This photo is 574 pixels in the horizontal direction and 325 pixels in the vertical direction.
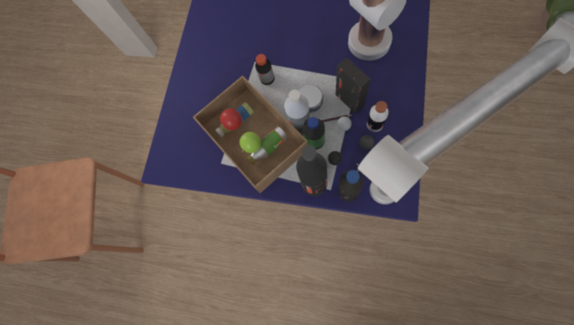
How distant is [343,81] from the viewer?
37.20 inches

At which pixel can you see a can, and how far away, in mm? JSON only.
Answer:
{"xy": [313, 97], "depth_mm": 1037}

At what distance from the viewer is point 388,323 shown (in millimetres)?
1626

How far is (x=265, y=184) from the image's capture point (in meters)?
0.97

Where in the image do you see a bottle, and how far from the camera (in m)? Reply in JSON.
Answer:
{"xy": [312, 171], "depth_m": 0.777}

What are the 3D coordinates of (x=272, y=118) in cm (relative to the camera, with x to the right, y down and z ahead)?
(-4.6, -13.9, 106.7)

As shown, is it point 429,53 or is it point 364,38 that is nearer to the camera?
point 364,38

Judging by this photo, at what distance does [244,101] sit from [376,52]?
0.45 m

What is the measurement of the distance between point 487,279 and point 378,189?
3.698ft

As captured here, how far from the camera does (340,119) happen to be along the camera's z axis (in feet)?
3.29

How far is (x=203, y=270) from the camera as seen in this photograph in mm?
1799

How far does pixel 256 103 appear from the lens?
3.571 feet

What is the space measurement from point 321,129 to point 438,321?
1259 mm

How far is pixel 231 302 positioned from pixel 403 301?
861 mm

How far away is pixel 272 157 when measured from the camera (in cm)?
103.0

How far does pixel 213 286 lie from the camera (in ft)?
5.81

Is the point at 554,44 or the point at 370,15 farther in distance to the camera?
the point at 370,15

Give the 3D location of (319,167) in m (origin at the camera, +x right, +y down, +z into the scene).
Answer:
(0.075, 0.012, 0.779)

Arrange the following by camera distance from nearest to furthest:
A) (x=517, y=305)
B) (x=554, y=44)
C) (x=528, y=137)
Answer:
(x=554, y=44), (x=517, y=305), (x=528, y=137)
